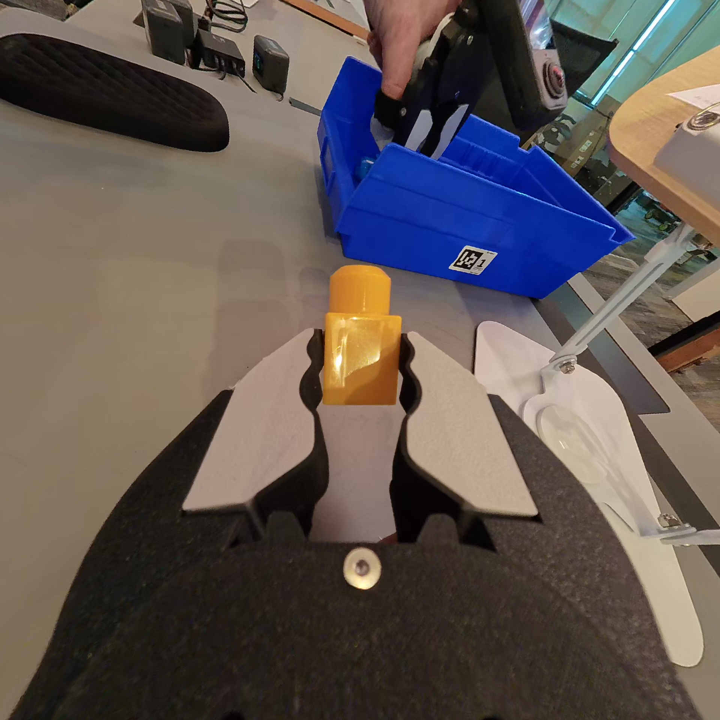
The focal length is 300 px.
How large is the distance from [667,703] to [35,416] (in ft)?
0.688

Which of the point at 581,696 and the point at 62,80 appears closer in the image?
the point at 581,696

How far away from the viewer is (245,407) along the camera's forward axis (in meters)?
0.085

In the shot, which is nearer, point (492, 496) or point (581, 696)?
point (581, 696)

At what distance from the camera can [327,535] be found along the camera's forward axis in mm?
149

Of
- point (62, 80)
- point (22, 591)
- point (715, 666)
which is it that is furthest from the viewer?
point (62, 80)

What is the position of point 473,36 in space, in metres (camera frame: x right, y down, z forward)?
(0.085, -0.242, 0.226)

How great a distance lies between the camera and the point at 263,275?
9.28 inches

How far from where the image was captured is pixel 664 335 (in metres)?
2.455

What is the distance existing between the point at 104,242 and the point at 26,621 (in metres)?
0.203

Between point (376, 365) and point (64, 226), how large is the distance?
23.0cm

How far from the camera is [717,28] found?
377.4cm

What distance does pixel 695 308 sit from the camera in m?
2.903

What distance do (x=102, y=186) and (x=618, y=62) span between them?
6.786m

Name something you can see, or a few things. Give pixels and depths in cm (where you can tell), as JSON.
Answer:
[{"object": "grey table", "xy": [117, 253], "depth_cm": 20.0}, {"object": "wooden tabletop", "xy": [662, 136], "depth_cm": 16.8}, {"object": "blue bin", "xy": [467, 218], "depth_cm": 25.9}, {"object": "yellow mega block", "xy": [360, 350], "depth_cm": 12.3}, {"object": "light blue block", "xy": [366, 161]}]

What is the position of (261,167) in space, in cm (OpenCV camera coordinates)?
(-10.7, -20.9, 32.8)

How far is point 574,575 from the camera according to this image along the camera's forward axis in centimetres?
5.2

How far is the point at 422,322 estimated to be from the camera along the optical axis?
27.3 centimetres
